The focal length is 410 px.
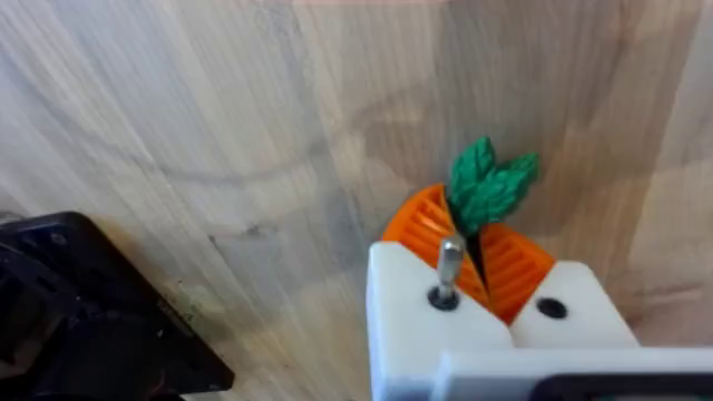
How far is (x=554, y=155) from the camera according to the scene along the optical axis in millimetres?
186

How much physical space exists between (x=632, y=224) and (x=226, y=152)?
0.21m

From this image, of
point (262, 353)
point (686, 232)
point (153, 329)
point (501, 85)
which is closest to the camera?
point (501, 85)

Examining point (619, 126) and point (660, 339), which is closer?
point (619, 126)

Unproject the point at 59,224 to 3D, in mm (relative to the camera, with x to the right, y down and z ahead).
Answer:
(-158, 11, 218)

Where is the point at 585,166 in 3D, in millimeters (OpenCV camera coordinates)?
(109, -18, 190)

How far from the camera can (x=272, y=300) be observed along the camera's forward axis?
0.27 metres

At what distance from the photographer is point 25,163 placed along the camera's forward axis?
20.4 centimetres

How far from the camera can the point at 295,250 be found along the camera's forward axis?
237mm

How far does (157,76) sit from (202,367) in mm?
232

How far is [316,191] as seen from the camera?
207 mm

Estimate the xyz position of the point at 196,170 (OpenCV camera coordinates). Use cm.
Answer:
(-7.8, -1.7, 20.2)

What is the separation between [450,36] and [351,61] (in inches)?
1.54

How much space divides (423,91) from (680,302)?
0.728 feet

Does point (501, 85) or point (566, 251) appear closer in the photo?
point (501, 85)

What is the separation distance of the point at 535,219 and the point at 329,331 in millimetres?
161

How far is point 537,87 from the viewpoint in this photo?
0.543ft

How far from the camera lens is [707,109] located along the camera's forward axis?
168 mm

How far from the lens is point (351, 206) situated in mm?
213

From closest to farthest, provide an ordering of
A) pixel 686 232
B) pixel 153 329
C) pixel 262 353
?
pixel 686 232 < pixel 153 329 < pixel 262 353

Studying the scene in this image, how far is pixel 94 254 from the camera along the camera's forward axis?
0.23 metres

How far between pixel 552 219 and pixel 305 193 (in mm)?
129
